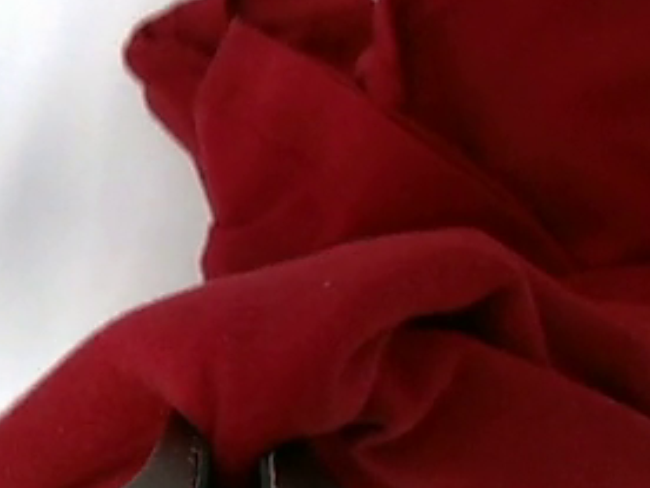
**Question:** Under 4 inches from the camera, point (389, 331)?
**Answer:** nope

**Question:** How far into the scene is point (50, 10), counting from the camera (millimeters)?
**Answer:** 369 millimeters

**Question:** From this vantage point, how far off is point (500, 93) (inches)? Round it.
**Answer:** 10 inches

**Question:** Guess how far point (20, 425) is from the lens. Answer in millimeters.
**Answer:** 155 millimeters

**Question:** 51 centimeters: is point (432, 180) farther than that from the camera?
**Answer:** nope

